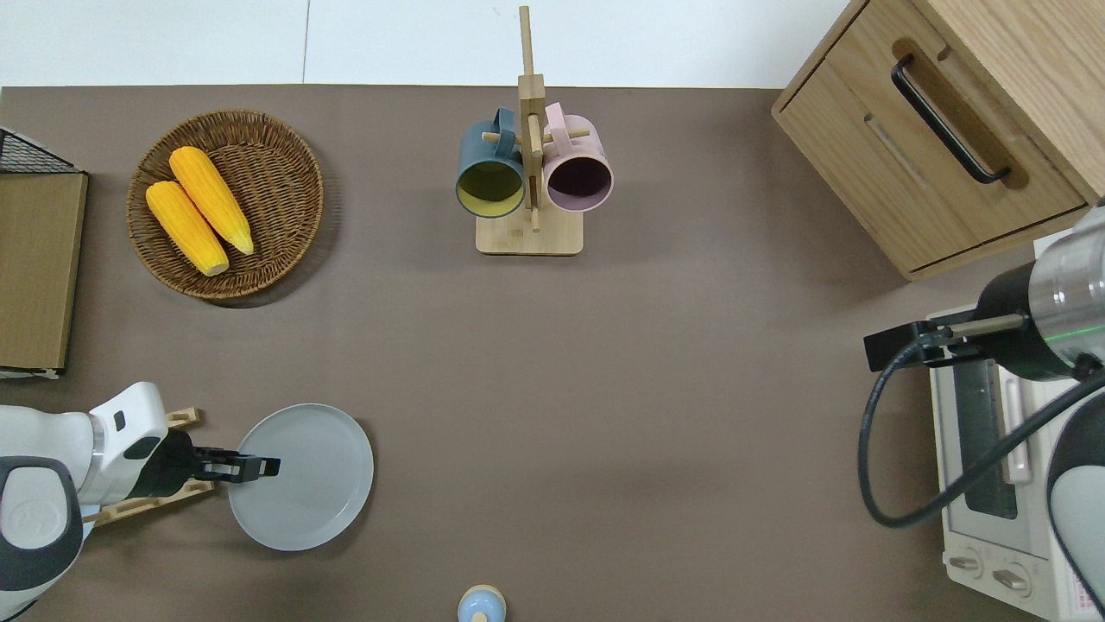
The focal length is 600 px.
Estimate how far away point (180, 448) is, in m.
0.64
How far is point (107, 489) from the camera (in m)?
0.57
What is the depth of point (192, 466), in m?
0.64
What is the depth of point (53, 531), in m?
0.48
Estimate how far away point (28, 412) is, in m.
0.54
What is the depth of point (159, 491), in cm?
62.3
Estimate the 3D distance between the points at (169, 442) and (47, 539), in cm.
15.9
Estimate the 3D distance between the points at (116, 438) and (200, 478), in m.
0.12
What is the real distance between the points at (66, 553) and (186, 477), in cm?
15.1
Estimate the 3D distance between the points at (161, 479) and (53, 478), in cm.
11.9
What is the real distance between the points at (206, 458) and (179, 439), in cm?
3.5
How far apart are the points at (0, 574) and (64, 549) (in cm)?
4.1
